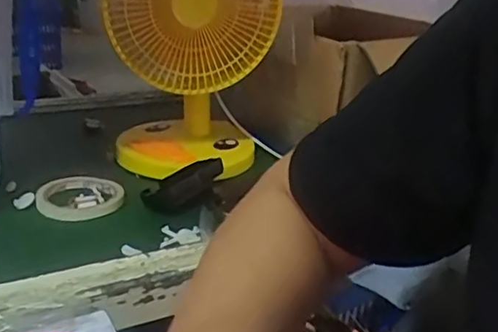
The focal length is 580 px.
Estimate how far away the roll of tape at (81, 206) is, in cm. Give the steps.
Edges: (35, 198), (124, 198)
Physical size ≈ 10.6 cm
Size in pixels = 124 − 35 = 89 px
Distance from the camera = focal length × physical size ÷ size in pixels = 580 × 10.6 ÷ 89 = 69.1 cm
